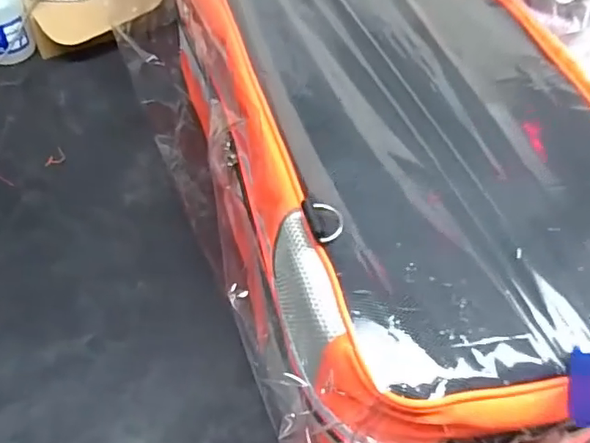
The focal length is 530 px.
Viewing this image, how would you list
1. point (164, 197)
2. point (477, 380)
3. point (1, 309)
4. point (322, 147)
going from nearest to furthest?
1. point (477, 380)
2. point (322, 147)
3. point (1, 309)
4. point (164, 197)

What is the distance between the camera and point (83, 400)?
481 mm

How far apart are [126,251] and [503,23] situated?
0.441 meters

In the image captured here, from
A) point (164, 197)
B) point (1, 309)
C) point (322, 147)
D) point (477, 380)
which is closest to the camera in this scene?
point (477, 380)

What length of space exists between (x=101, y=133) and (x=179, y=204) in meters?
0.168

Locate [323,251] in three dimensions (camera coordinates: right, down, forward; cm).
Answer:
(1.6, 2.1, 34.8)

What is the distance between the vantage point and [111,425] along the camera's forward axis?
47.3 centimetres

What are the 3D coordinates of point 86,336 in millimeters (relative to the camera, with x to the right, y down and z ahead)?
(-222, 122, 530)

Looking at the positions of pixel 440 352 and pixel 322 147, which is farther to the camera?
pixel 322 147

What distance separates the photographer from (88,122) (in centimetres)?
70.2

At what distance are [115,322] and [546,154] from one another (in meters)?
0.420

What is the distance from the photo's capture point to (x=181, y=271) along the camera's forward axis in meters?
0.580

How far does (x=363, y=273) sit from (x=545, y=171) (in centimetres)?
17.3

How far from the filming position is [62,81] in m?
0.747

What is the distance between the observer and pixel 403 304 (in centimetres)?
31.8

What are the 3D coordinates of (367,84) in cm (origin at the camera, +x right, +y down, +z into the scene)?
(5.3, -10.5, 43.8)

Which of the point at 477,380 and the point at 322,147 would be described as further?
the point at 322,147

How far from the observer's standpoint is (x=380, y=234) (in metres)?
0.348

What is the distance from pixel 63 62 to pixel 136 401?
0.533m

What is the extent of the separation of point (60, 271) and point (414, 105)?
0.409m

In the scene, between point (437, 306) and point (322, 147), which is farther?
point (322, 147)

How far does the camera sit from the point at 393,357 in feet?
0.982

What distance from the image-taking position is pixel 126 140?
2.266ft
